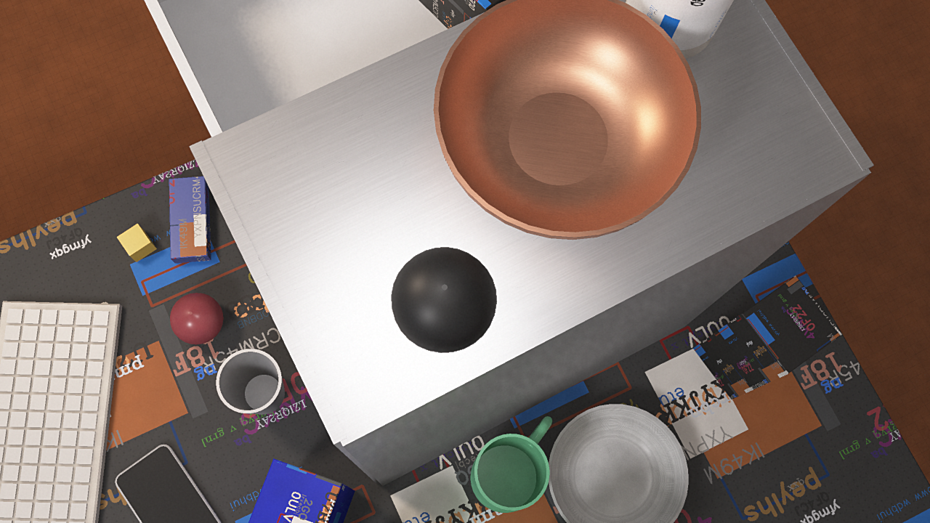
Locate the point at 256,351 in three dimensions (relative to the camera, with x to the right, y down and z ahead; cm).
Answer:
(-21.5, 9.3, 103.9)

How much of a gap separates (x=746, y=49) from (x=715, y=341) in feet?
1.497

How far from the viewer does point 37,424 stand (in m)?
1.089

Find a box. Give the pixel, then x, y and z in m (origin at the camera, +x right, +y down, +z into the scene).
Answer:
(189, 219), at (-0.314, -0.048, 1.150)

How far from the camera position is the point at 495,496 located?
109.7cm

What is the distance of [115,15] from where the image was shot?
201.0 cm

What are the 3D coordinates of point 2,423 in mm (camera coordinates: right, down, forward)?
(-500, 176, 1088)

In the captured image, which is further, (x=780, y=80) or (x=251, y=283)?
(x=251, y=283)

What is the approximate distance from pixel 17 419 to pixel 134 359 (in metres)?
0.135

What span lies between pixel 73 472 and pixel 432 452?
39.4 centimetres

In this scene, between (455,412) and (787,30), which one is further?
(787,30)

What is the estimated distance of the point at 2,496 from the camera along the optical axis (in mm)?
1068

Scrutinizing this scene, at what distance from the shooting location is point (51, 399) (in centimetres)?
109.6

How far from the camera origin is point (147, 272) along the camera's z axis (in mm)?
1154

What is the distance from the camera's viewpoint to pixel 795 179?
0.663 m

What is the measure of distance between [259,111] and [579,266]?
0.287 metres

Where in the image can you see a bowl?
(617, 468)

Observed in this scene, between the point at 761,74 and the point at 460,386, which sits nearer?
the point at 460,386

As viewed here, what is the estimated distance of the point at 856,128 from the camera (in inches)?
78.57
